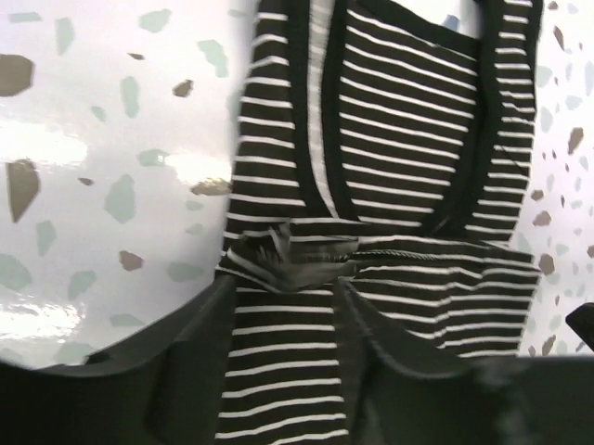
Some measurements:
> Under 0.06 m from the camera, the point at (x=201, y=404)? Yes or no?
No
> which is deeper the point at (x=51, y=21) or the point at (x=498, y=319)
The point at (x=498, y=319)
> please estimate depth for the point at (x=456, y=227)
~0.236 m
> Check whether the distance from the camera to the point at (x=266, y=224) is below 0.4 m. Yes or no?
Yes
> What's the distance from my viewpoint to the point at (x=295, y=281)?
~0.174 m
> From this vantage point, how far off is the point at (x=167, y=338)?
~0.084 m
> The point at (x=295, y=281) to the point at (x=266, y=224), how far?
~0.034 m
